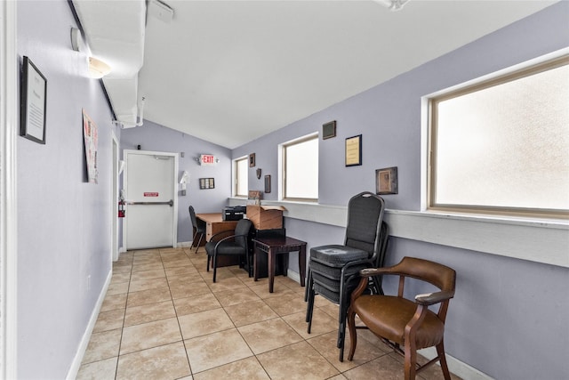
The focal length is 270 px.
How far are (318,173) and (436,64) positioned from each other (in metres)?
1.73

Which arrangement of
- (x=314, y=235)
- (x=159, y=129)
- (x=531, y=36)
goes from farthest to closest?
(x=159, y=129) → (x=314, y=235) → (x=531, y=36)

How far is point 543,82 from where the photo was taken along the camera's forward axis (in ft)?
5.35

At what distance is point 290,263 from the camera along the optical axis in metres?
3.95

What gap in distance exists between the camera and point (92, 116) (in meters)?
2.43

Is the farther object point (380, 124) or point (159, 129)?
point (159, 129)

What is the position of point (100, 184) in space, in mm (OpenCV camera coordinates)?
(-2031, -59, 2973)

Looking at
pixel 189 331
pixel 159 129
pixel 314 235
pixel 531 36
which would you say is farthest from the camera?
pixel 159 129

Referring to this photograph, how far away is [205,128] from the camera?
5277mm

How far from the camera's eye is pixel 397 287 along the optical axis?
7.84 feet

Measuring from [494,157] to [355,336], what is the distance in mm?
1632

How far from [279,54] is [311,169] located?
170 cm

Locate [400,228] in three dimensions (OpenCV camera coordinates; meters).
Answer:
(0.99, 0.33, 2.30)

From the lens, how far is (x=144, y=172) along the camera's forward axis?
5641 millimetres

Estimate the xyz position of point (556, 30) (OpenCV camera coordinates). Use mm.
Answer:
(1502, -880, 1486)

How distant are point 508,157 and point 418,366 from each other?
63.4 inches

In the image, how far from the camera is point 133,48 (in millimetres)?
2000

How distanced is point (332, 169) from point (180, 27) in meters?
2.06

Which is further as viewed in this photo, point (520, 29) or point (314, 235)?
point (314, 235)

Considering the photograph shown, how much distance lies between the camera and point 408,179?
230 centimetres

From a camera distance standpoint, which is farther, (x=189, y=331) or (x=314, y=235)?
(x=314, y=235)

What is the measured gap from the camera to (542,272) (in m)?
1.51

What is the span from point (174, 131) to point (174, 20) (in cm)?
403
